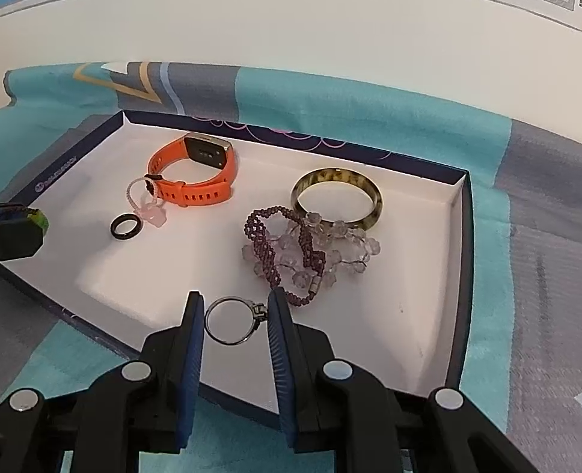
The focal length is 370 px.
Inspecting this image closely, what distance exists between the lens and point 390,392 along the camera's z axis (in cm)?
7.8

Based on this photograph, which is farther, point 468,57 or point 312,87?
point 312,87

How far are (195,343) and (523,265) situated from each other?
0.715 feet

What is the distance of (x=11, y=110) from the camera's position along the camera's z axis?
1.316 feet

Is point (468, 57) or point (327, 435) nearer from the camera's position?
point (327, 435)

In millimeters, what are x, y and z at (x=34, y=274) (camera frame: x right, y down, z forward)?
(-170, 29, 204)

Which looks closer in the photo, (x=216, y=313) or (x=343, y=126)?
(x=216, y=313)

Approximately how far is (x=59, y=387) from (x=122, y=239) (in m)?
0.11

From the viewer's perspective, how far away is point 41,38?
15.16 inches

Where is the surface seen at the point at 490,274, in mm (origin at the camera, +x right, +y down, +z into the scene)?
(128, 25, 210)

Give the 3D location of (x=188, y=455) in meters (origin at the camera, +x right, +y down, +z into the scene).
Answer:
(-0.042, 0.100, 0.140)

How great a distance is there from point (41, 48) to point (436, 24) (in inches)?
20.43

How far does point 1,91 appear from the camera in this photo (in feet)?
1.63

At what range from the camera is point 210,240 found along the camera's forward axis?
22.9 centimetres

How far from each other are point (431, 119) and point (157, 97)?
0.29m

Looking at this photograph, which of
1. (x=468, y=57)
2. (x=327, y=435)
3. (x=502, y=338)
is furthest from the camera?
(x=468, y=57)

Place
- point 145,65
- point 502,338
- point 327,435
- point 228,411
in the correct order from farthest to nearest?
point 145,65 → point 502,338 → point 228,411 → point 327,435

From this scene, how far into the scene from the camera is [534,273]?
0.21 m

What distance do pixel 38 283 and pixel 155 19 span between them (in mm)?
295

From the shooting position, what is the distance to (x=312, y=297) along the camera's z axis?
0.637ft

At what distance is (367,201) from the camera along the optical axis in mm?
255

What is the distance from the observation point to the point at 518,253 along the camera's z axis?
0.719 feet

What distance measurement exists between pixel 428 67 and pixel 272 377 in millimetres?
264
